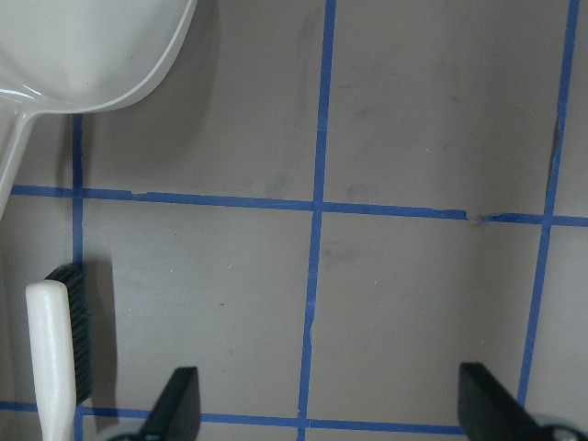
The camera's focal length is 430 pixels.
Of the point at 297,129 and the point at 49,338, the point at 297,129 is lower.
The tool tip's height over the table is 282 mm.
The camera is 433 mm above the table.
